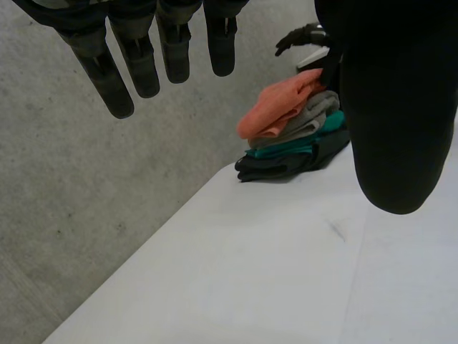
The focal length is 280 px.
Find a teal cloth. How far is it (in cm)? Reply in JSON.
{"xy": [334, 122], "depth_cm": 62.4}
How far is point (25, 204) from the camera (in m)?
0.550
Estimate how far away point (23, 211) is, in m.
0.546
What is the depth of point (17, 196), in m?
0.542
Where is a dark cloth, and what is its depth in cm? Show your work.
Location: (253, 168)
Edge pixels: (238, 174), (346, 145)
Size in the image = √((346 − 238)² + (174 − 145)²) = 112 px
Physical size ≈ 26.9 cm
Distance from the camera = focal length × physical size ÷ size in the image = 280 × 26.9 ÷ 112 = 67.2 cm
